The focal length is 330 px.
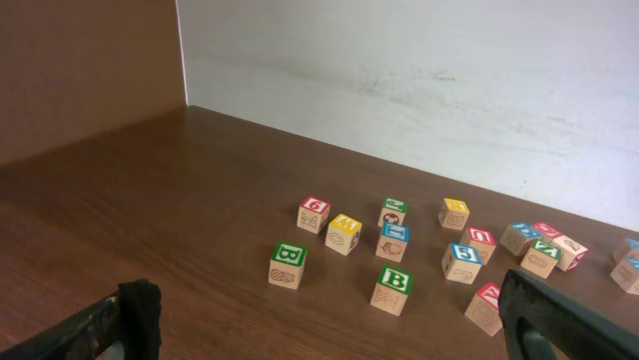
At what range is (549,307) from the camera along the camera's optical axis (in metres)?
0.069

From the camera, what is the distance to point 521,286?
0.256 ft

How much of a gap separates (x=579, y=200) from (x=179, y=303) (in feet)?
2.029

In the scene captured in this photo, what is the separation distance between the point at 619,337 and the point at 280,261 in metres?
0.269

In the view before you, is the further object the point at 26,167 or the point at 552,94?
the point at 552,94

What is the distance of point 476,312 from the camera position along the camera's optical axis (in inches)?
12.06

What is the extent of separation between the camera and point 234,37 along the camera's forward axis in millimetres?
643

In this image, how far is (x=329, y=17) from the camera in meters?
0.562

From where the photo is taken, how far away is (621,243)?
441 millimetres

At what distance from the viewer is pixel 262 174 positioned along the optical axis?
510 millimetres

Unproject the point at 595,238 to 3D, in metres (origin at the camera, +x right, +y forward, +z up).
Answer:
(0.417, 0.486, -0.087)

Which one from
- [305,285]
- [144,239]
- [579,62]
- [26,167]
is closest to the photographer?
[305,285]

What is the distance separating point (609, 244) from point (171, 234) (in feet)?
1.999

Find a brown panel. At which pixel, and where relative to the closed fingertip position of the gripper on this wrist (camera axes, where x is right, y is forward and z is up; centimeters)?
(90, 69), offset (-37.8, 43.2, 21.6)

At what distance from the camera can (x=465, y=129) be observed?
0.556m

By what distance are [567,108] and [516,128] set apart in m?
0.072

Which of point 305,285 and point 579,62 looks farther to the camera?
point 579,62

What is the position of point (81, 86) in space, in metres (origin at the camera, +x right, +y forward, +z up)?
(-0.387, 0.519, 0.152)
